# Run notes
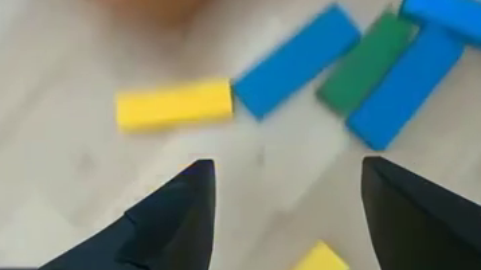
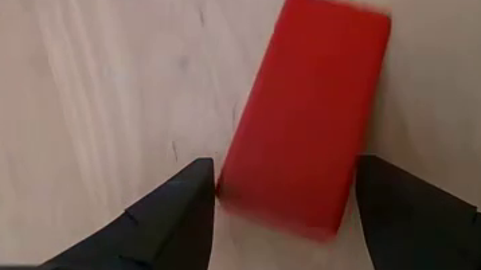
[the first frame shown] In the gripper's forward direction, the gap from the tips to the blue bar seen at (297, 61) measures 19 cm.
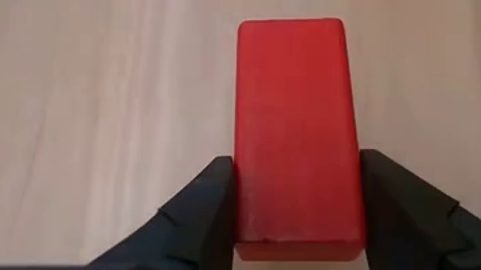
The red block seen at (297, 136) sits 2 cm from the gripper's fingertips.
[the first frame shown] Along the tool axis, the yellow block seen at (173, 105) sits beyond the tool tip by 17 cm.
